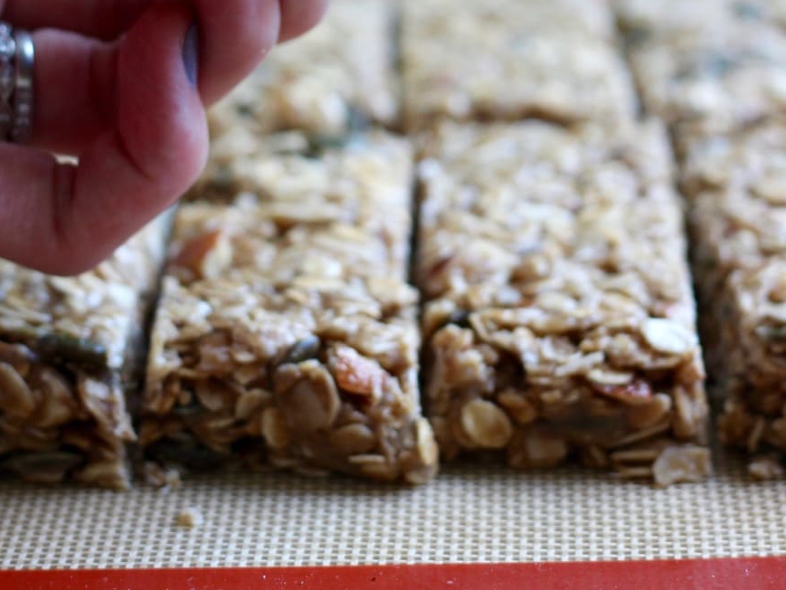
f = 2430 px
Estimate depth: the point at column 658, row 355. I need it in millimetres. 354 millimetres.
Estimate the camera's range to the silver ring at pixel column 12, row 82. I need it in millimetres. 369 millimetres.
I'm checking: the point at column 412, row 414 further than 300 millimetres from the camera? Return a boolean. True
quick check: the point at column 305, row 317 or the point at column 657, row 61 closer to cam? The point at column 305, row 317.
